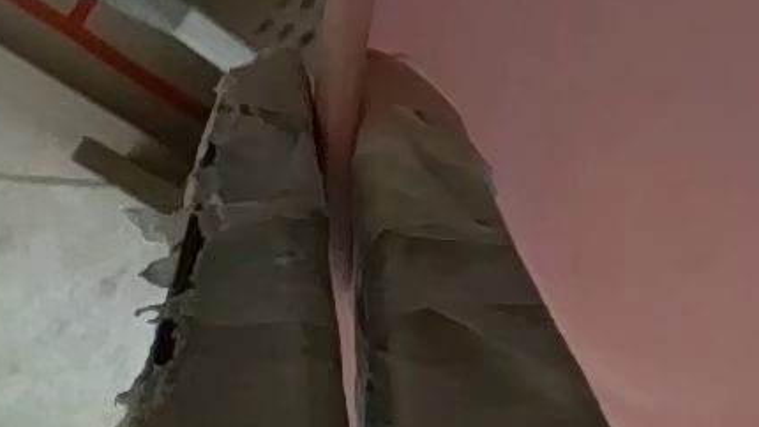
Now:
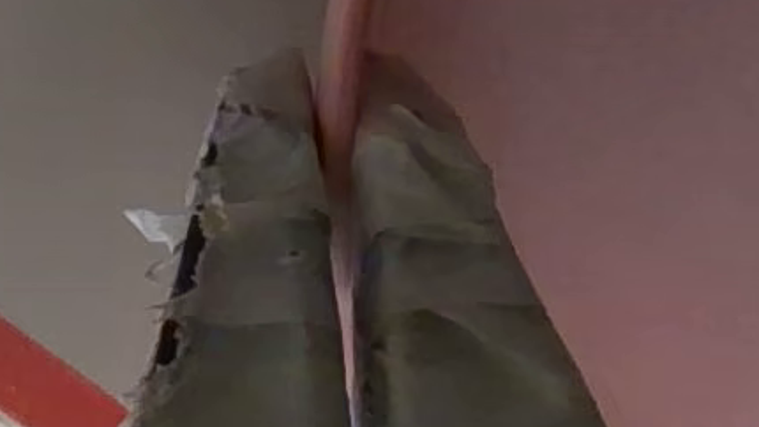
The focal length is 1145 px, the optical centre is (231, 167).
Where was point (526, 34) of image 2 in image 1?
out of view
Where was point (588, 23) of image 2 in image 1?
out of view
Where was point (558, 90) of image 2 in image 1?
out of view
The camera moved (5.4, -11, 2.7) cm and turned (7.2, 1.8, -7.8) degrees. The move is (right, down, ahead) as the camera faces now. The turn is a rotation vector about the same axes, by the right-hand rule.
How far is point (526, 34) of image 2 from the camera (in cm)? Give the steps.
Match in image 1: out of view, so can't triangulate
Depth ≈ 19.0 cm
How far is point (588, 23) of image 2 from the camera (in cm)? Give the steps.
Match in image 1: out of view, so can't triangulate
Depth ≈ 19.5 cm
